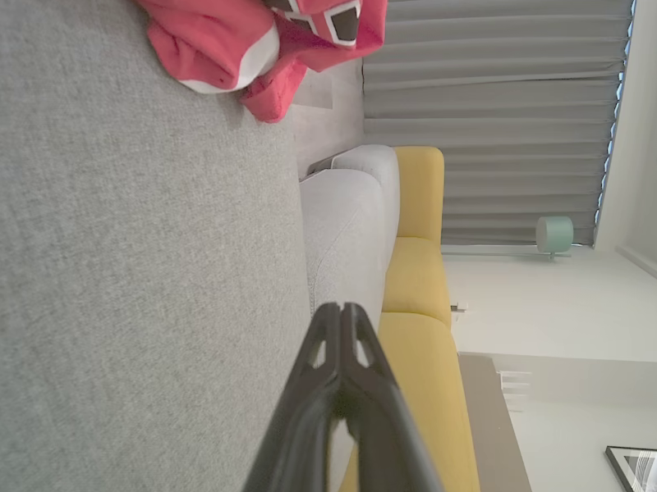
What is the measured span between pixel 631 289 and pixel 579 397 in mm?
1207

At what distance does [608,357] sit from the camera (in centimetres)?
185.7

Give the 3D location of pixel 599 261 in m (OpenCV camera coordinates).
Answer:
(2.209, 0.129, 3.191)

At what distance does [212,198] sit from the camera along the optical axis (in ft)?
0.674

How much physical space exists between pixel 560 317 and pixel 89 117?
263.6cm

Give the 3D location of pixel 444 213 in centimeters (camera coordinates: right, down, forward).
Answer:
(107.9, -29.7, 374.5)

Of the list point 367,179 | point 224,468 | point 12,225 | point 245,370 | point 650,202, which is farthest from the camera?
point 650,202

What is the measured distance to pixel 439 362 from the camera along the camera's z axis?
4.566 ft

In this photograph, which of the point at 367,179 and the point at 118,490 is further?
the point at 367,179

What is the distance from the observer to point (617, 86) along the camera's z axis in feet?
10.291

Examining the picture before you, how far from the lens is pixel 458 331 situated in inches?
86.61

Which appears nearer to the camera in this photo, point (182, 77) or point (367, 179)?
point (182, 77)

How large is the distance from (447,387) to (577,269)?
2405 mm

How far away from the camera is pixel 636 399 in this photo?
1.838 meters

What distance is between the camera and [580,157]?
10.988 ft

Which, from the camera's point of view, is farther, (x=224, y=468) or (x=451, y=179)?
(x=451, y=179)

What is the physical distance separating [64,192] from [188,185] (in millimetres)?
65

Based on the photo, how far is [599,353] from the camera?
1.904 m

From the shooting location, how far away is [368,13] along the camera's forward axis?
0.216m

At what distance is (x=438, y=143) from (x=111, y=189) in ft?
12.069

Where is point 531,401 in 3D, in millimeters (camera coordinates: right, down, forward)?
(1036, 792, 1943)

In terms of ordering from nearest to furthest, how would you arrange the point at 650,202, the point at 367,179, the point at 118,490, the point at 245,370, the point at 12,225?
the point at 12,225 < the point at 118,490 < the point at 245,370 < the point at 367,179 < the point at 650,202

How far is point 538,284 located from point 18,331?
10.278 feet
